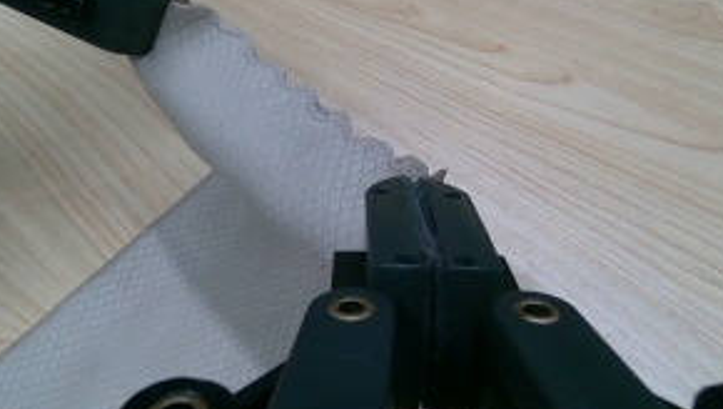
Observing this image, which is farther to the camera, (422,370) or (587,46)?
(587,46)

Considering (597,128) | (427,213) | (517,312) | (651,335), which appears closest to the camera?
(517,312)

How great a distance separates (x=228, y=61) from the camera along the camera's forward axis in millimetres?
151

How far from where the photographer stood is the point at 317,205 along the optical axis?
4.65 inches

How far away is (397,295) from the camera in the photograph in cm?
8.0

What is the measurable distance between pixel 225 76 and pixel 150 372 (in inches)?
3.92

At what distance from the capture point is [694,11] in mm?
243

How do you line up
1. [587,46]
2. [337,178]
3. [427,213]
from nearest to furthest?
1. [427,213]
2. [337,178]
3. [587,46]

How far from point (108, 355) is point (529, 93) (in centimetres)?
18.9

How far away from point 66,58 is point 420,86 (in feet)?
0.592

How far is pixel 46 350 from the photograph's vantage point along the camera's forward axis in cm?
18.5

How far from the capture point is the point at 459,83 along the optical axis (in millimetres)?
234

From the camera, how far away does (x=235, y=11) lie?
281mm

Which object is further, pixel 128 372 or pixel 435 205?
pixel 128 372

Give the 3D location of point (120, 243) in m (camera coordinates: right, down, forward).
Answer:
(-0.092, 0.015, 0.208)

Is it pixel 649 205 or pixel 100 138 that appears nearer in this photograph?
pixel 649 205

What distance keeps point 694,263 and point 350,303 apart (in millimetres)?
151

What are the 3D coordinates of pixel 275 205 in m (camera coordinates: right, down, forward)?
(-0.020, 0.000, 0.128)

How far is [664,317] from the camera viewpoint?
16.7cm

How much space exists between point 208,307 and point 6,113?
0.156 metres

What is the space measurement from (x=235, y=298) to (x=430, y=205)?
4.19 inches

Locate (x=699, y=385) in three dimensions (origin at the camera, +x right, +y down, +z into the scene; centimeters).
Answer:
(9.9, 5.3, 15.6)

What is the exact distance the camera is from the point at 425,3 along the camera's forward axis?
267 millimetres
